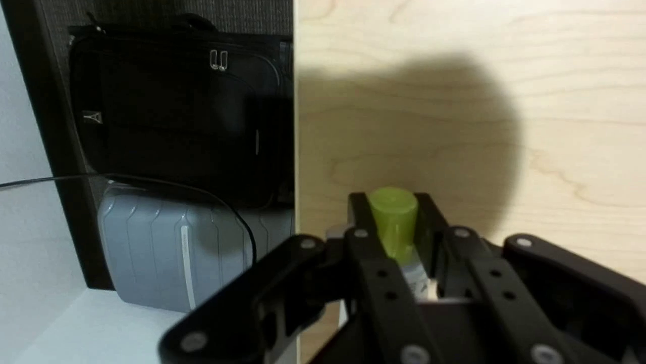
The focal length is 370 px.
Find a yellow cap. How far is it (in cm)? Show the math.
Position in the image: (393, 201)
Edges: (388, 187), (409, 260)
Span in pixels = sqrt((409 - 388)^2 + (260 - 187)^2) = 76 px
Physical span ≈ 3.4 cm
Depth = focal length * physical span / span in pixels = 370 * 3.4 / 76 = 16.6 cm
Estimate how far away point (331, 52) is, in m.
0.161
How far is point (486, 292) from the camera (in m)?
0.091
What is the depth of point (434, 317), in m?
0.091
